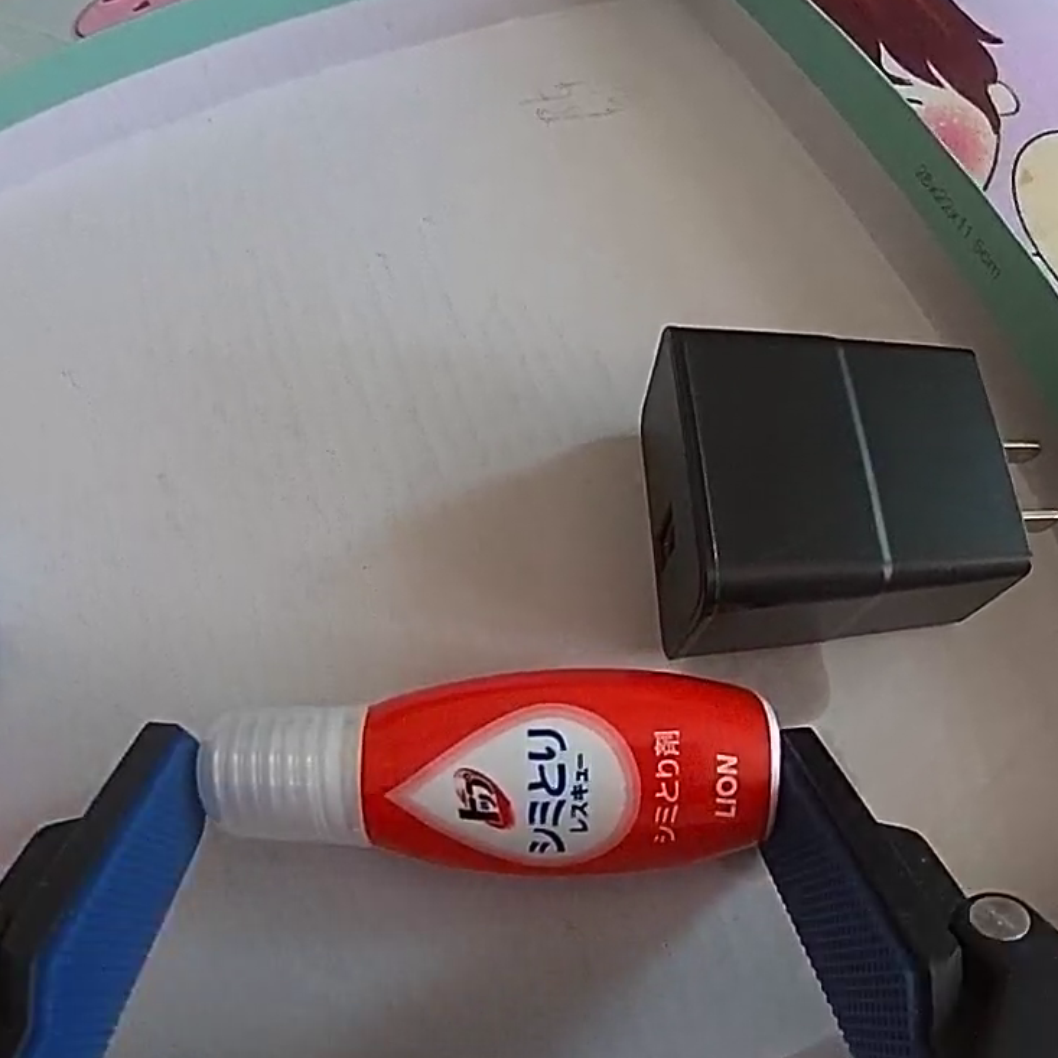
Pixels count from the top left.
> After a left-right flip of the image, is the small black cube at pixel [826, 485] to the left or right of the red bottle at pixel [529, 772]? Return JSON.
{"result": "left"}
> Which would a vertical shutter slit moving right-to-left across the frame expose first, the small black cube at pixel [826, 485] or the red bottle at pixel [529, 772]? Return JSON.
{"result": "the small black cube"}
